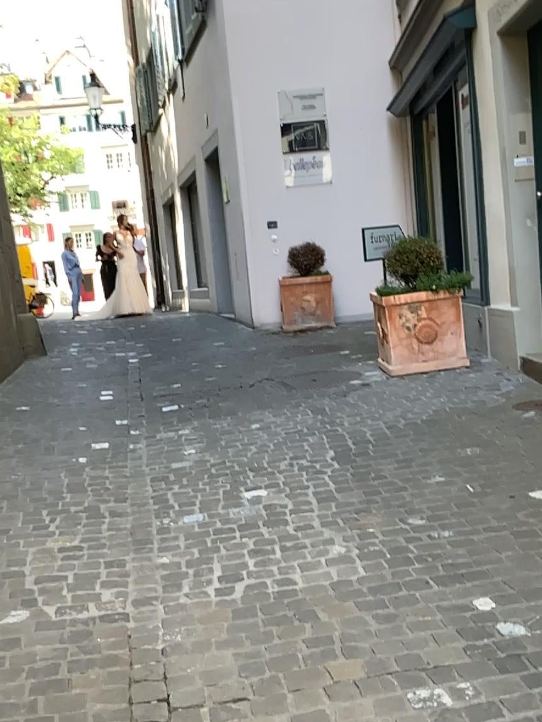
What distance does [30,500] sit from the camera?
480 cm

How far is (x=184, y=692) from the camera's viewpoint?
2.82m

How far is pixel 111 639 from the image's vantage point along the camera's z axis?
3206mm

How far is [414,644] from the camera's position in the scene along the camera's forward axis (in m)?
2.96

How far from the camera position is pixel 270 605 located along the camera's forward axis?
3.35 meters

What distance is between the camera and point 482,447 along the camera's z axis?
4.97 metres

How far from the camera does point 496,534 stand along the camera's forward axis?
378cm

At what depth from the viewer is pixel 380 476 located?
4.66 m

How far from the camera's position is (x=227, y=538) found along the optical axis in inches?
159
